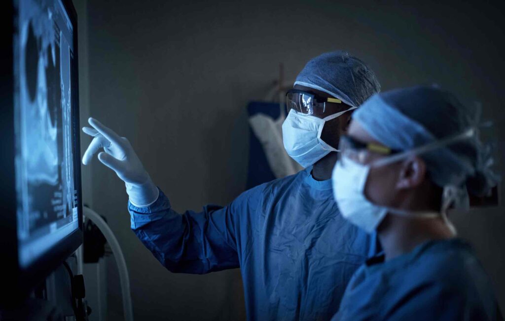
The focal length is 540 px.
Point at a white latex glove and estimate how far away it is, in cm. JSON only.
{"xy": [121, 163], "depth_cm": 124.9}
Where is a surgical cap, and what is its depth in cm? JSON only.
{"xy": [428, 127], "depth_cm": 95.9}
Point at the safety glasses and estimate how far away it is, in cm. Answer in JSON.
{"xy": [363, 149], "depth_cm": 98.9}
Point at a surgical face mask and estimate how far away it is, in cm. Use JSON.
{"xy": [372, 212], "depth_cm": 99.5}
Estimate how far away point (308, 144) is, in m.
1.388
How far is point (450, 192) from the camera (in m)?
0.966
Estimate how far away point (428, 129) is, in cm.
96.0
